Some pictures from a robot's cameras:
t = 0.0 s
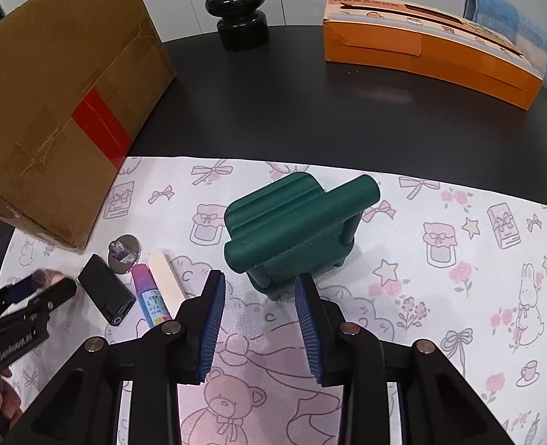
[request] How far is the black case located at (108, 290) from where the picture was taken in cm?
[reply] 18.0 centimetres
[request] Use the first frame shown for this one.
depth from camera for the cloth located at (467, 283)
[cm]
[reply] 15.1 centimetres
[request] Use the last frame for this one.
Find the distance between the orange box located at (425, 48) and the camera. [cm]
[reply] 22.0 centimetres
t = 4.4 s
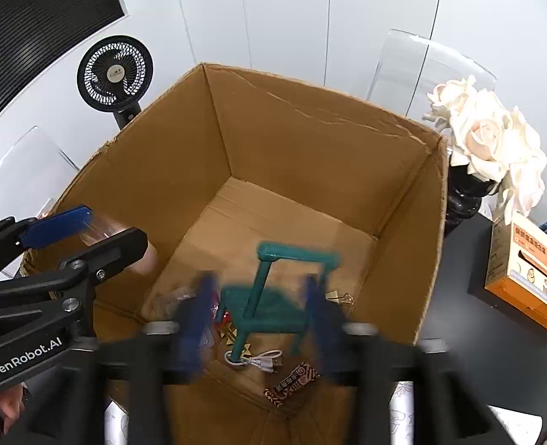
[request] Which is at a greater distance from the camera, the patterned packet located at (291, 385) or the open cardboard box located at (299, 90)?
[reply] the patterned packet
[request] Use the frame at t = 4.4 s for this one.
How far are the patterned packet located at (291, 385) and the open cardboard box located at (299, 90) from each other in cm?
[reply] 32.0 centimetres
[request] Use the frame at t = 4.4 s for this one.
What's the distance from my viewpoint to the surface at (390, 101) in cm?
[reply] 86.4 centimetres
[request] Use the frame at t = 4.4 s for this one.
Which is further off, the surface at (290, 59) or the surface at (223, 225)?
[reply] the surface at (290, 59)
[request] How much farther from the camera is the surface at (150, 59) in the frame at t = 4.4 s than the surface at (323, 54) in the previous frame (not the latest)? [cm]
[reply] 27.4 centimetres
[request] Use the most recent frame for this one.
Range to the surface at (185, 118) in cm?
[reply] 26.4 centimetres
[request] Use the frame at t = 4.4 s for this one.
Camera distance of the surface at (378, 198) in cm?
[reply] 29.3 centimetres
